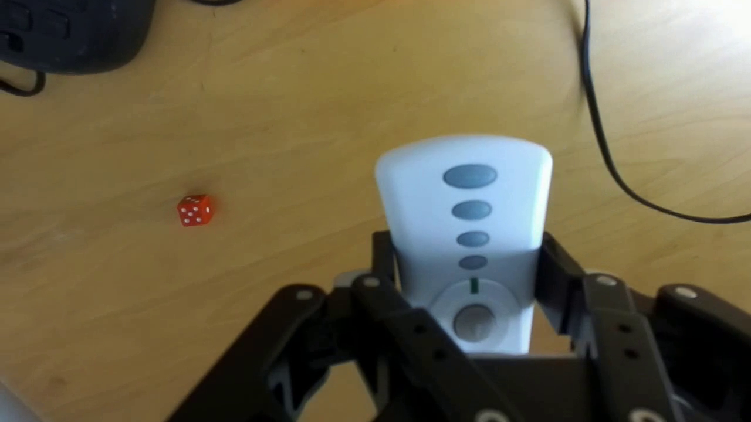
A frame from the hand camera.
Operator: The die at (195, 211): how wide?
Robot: 2.1 cm
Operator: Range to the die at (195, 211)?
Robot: 26.8 cm
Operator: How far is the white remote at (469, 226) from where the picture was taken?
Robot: 14.3 cm
